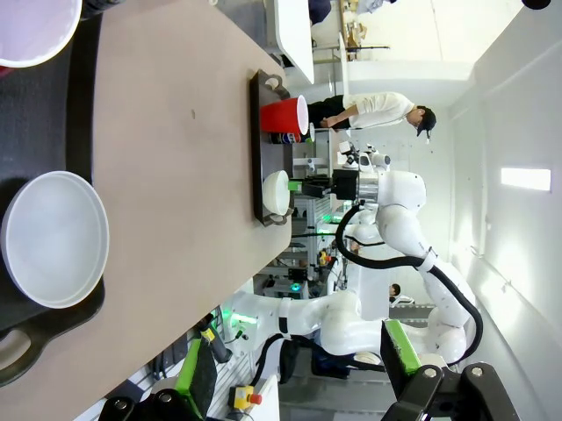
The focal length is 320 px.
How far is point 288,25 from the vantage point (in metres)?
1.075

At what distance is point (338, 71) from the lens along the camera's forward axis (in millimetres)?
3570

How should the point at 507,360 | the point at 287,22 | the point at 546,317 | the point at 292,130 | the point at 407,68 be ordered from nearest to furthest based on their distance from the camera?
the point at 292,130 → the point at 287,22 → the point at 546,317 → the point at 507,360 → the point at 407,68

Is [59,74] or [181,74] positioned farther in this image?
[181,74]

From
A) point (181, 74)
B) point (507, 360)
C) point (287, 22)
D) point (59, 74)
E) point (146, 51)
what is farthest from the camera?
point (507, 360)

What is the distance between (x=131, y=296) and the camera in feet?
1.220

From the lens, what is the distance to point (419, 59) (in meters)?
3.535

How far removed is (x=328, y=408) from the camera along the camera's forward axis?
3838mm

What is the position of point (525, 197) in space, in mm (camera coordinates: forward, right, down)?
(2576, 2507, -181)

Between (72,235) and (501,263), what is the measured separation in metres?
3.913

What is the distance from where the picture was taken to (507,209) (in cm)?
292.2

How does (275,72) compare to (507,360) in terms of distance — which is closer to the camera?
(275,72)

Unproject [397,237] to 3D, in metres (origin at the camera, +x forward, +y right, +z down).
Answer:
(0.749, 0.288, 0.054)

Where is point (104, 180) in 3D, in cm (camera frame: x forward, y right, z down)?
(32.8, -20.4, -4.1)

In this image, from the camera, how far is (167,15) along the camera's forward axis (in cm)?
40.0

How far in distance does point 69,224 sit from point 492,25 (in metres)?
4.855

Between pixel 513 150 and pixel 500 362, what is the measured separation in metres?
2.379

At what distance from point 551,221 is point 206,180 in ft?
9.885

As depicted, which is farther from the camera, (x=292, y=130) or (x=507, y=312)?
(x=507, y=312)

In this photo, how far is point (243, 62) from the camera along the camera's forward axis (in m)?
0.680

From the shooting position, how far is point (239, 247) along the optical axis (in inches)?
27.36

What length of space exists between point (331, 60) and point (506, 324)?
3687mm

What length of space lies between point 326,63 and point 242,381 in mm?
3600
